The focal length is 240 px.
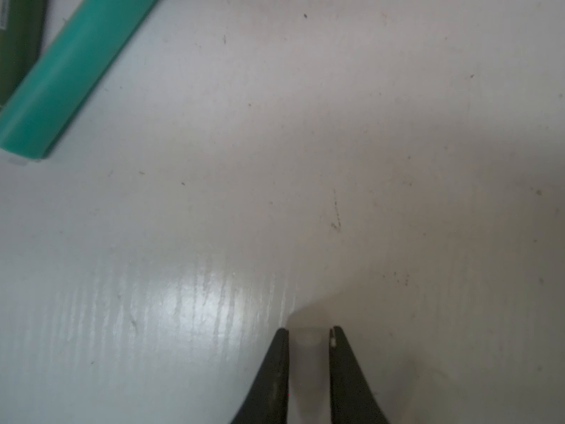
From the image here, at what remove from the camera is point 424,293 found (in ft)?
0.312

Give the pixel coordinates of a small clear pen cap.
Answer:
(308, 340)

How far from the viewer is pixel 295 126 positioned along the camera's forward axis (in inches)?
3.98

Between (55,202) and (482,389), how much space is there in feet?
0.637

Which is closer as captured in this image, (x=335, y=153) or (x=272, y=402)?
(x=272, y=402)

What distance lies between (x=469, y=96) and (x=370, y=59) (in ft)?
0.147

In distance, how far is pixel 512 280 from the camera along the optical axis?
0.090 m

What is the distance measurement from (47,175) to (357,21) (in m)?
0.147

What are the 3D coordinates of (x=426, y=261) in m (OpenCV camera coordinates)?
(0.061, 0.020, 0.095)

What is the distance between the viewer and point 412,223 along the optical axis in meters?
0.096

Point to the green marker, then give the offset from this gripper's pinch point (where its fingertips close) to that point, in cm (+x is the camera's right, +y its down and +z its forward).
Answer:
[60,73], offset (-9.3, -9.8, 0.2)

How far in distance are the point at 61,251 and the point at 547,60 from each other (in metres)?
0.221

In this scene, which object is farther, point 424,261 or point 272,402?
point 424,261

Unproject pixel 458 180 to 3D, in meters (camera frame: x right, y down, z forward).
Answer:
(0.075, -0.013, 0.093)

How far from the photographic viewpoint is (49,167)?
11.3 cm

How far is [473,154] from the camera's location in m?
0.092

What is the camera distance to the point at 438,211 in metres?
0.094

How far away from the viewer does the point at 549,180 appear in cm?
8.8
